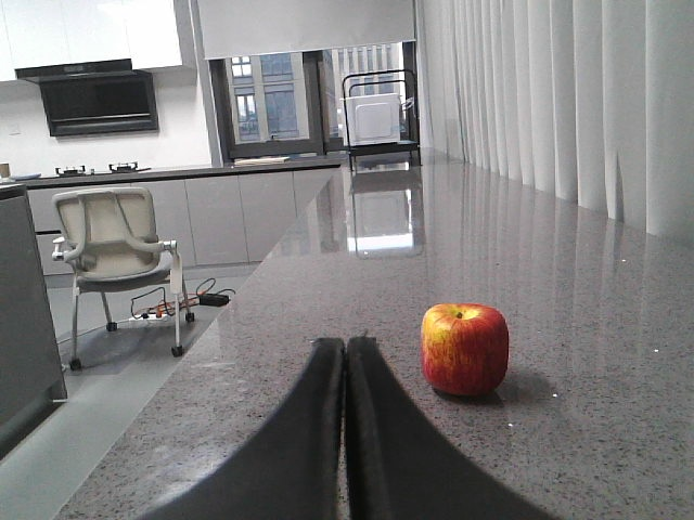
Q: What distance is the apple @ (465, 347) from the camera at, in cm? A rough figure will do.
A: It's 38 centimetres away.
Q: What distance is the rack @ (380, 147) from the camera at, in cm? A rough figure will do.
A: It's 257 centimetres away.
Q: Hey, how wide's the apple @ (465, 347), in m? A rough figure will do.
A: Looks like 0.06 metres.
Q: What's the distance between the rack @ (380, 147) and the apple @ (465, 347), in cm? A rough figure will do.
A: The distance is about 225 centimetres.
